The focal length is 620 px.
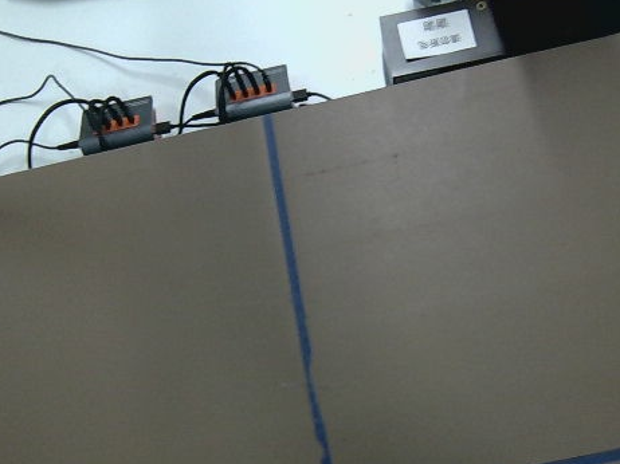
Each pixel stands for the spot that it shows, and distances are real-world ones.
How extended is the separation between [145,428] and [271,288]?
0.18 meters

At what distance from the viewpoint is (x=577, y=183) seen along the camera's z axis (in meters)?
0.59

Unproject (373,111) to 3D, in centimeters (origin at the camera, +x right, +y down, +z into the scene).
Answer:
(6.6, -12.5, 64.9)

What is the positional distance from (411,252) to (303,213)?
0.379 feet

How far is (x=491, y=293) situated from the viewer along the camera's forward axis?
0.57 meters

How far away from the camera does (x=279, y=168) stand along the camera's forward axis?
0.65 m

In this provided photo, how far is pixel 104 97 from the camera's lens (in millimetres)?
841

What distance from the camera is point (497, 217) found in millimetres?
595

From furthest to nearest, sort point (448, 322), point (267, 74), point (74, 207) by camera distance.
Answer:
point (267, 74) > point (74, 207) > point (448, 322)

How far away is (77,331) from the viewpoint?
2.076 ft

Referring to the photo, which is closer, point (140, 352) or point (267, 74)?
point (140, 352)

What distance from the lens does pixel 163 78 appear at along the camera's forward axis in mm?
833

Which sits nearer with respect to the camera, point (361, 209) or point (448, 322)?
point (448, 322)

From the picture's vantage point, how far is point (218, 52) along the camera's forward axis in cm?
83.1

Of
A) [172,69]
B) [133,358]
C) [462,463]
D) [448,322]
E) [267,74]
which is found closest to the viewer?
[462,463]

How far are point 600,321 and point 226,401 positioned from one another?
356 mm

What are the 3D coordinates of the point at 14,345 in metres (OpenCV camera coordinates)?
(-0.298, 0.115, 0.640)

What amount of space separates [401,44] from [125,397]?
0.48 metres

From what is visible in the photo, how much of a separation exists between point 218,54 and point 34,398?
474mm

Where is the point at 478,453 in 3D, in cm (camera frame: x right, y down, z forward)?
(15.0, 19.7, 53.6)

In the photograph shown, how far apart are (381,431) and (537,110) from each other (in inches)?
13.83

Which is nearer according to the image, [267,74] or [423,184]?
[423,184]

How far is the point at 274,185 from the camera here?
2.111 ft
